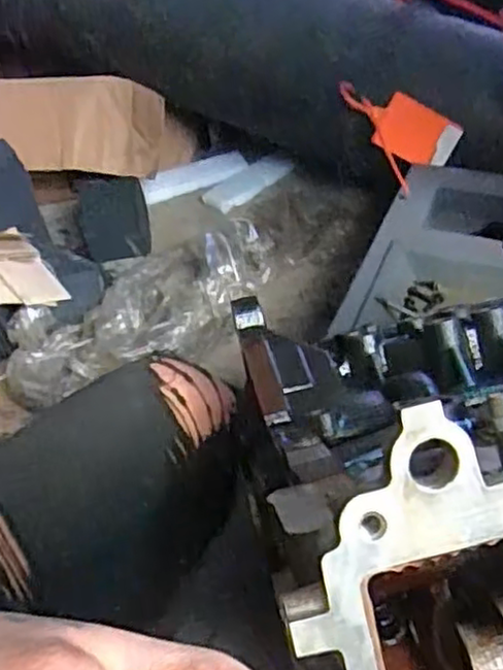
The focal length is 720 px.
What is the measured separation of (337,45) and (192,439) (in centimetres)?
86.3

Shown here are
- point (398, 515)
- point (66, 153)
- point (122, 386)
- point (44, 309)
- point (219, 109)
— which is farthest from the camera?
point (219, 109)

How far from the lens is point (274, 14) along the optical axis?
1.16 meters

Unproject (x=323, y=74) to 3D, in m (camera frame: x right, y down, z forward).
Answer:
(0.121, -0.439, 1.195)

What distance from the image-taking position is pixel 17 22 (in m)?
1.31

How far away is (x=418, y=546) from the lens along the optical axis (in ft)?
0.59

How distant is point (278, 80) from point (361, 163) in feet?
0.68

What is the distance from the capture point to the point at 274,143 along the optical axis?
1296 millimetres

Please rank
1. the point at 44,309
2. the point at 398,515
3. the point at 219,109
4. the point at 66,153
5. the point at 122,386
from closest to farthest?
the point at 398,515
the point at 122,386
the point at 44,309
the point at 66,153
the point at 219,109

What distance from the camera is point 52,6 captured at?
1.28m

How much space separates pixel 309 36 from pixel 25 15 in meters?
0.53

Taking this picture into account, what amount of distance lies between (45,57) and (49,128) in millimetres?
244

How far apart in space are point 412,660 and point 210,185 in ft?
3.74

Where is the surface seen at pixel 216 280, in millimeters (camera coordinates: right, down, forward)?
(-51, -81, 1078)

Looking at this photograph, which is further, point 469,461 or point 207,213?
point 207,213

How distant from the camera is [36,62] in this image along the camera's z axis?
1.35 metres

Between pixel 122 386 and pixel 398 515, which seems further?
pixel 122 386

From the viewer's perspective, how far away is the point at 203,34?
48.43 inches

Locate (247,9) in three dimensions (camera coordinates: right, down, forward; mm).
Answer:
(-6, -537, 1172)

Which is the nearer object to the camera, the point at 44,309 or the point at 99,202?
the point at 44,309

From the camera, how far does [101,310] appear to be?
105.7cm

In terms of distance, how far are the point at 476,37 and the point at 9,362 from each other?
0.83 metres

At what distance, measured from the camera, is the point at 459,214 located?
969 mm
